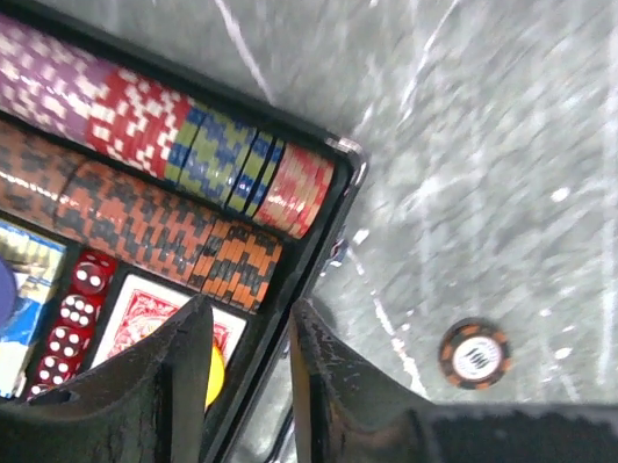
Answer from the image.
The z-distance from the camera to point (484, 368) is 11.6in.
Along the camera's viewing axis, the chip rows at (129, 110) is 8.3in out.
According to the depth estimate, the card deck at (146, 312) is 9.8in from the camera.
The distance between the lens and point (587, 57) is 10.7in.
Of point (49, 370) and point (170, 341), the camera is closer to point (170, 341).
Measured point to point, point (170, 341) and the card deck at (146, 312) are 6.4in apart.
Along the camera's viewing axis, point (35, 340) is 9.7in out.
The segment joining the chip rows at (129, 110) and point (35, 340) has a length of 5.2in.
